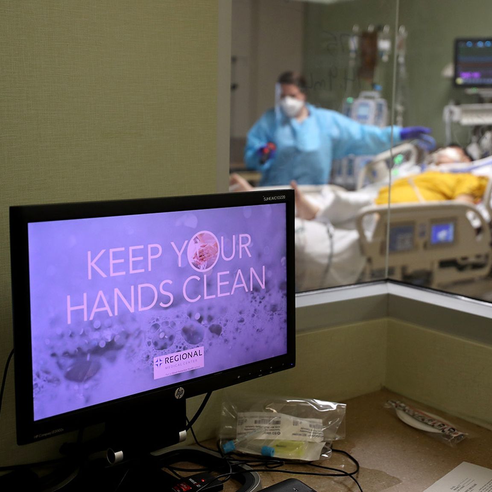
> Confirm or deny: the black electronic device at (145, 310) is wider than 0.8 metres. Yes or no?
No
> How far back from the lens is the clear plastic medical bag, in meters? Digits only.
1.71
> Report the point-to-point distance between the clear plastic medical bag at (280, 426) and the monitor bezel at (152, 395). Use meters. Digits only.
0.33
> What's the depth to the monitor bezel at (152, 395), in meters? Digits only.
1.47
